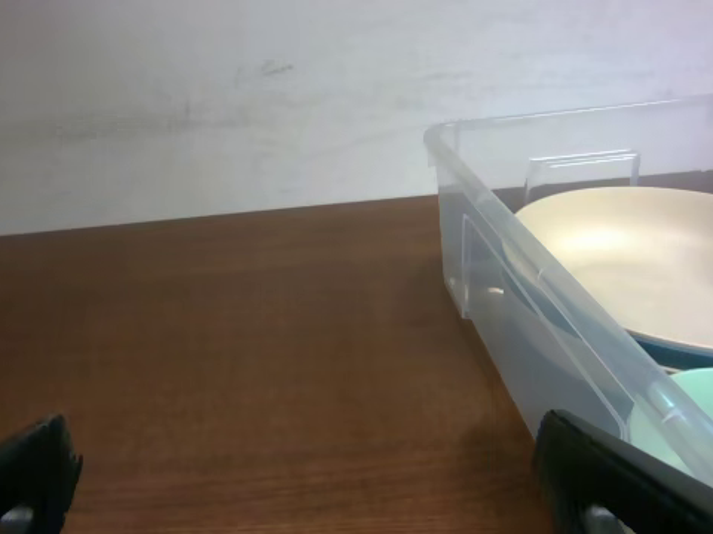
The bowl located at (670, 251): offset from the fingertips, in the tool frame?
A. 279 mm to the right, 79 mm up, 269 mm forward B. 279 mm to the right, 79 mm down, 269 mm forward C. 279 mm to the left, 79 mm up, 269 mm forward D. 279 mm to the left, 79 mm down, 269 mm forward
B

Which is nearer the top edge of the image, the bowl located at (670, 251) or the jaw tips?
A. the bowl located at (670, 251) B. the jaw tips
A

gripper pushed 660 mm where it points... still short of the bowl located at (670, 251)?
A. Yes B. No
B

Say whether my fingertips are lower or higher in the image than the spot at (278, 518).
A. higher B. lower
A

